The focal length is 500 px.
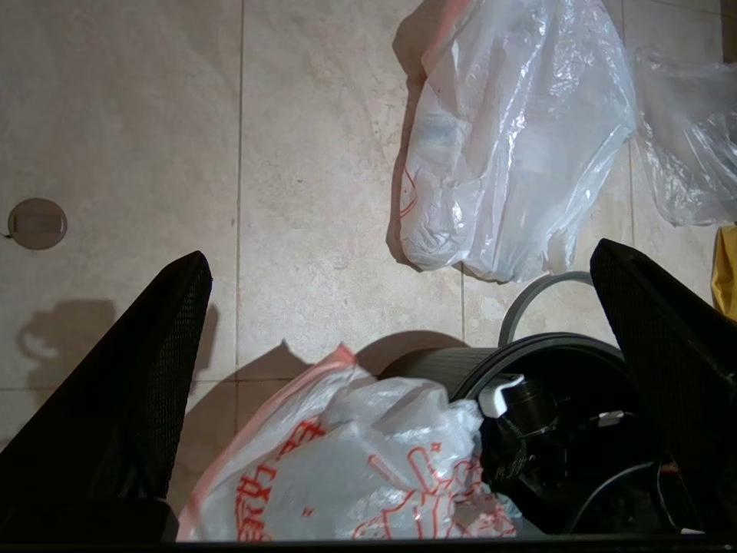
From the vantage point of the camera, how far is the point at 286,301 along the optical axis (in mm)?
628

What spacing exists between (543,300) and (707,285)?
31.8cm

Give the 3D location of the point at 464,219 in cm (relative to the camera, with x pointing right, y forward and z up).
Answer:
(11.3, 59.2, 6.7)

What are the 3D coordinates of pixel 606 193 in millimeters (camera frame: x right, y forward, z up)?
(372, 785, 130)

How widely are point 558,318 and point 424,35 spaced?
454 mm

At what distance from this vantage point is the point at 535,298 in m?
0.731

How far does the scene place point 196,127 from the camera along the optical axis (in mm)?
612

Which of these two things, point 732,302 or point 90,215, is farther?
point 732,302

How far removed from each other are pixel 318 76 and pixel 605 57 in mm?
363

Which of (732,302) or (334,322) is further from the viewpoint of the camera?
(732,302)

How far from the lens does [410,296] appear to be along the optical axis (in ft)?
2.224

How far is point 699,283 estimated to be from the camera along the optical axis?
2.713 ft

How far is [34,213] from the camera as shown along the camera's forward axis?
548mm

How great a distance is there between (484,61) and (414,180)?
0.519ft

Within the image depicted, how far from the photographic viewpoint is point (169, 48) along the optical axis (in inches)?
24.00

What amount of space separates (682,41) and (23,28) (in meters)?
0.963

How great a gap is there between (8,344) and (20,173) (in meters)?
0.191

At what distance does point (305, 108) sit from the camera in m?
0.656

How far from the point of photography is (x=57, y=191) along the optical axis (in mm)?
558

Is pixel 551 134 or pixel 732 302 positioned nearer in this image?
pixel 551 134

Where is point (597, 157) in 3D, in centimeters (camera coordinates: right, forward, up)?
(28.1, 61.7, 14.6)
